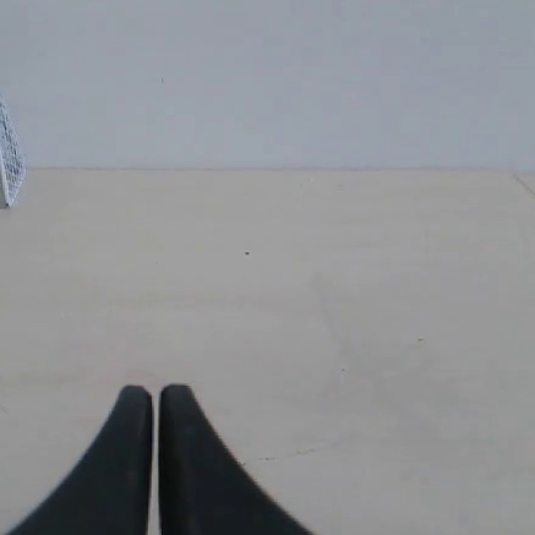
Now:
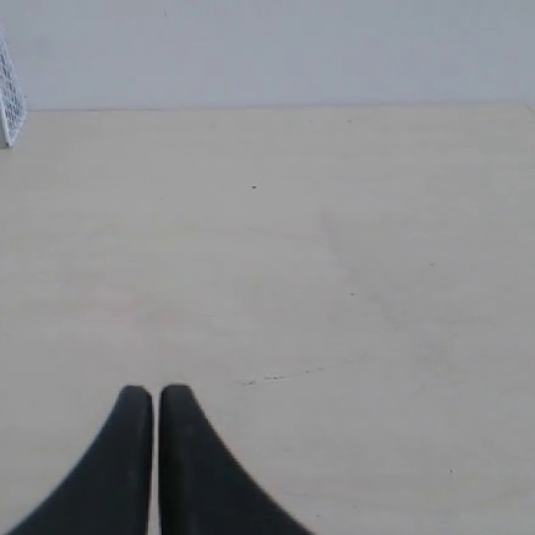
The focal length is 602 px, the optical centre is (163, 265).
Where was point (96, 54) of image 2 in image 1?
[95, 117]
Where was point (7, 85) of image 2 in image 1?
[8, 148]
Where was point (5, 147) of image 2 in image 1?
[4, 207]
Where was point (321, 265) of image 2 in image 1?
[311, 337]
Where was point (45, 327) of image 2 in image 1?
[40, 401]
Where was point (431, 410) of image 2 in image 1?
[418, 496]
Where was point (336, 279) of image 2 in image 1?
[326, 353]
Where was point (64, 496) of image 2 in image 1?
on the gripper
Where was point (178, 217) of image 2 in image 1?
[172, 284]
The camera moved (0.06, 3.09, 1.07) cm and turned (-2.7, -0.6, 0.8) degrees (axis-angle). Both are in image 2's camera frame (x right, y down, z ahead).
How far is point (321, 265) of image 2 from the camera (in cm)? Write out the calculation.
Same point in image 1: (311, 337)
Lens distortion: small
Without the rotation = (311, 337) rotated by (2.7, 0.6, -0.8) degrees = (318, 306)
Parallax in y = 306 − 265 = 41 px
Pixels from centre = 306 − 265 = 41 px
Depth = (focal length × move down − pixels from centre × move ahead) ÷ parallax = (602 × 3.09 − 41 × 1.07) ÷ 41 = (1860.18 − 43.87) ÷ 41 = 1816.31 ÷ 41 = 44.3 cm
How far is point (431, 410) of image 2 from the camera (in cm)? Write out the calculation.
Same point in image 1: (418, 496)
Lens distortion: small
Without the rotation = (418, 496) rotated by (2.7, 0.6, -0.8) degrees = (424, 461)
Parallax in y = 461 − 410 = 51 px
Pixels from centre = 461 − 265 = 196 px
Depth = (focal length × move down − pixels from centre × move ahead) ÷ parallax = (602 × 3.09 − 196 × 1.07) ÷ 51 = (1860.18 − 209.72) ÷ 51 = 1650.46 ÷ 51 = 32.4 cm
